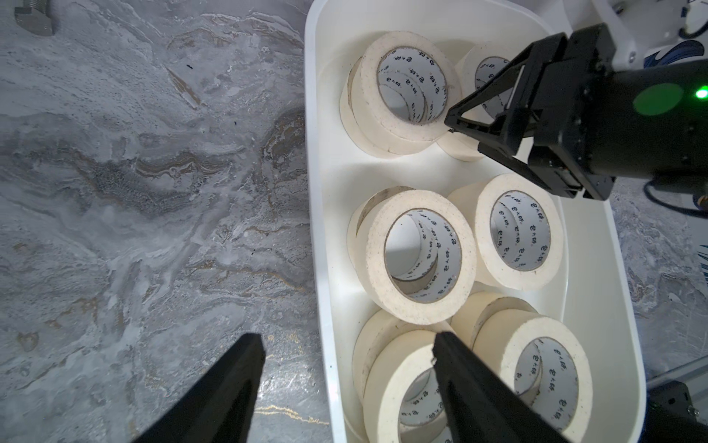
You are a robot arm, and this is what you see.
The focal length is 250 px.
In the left-right direction, how far is the art tape roll at (x=507, y=208) from the fingers (m)? Tell me briefly.
Answer: 0.193 m right, more or less.
Approach-axis distance from fingertips to the art tape roll at (x=507, y=208), please. (Unit: m) Tell me briefly.
Answer: 0.205 m.
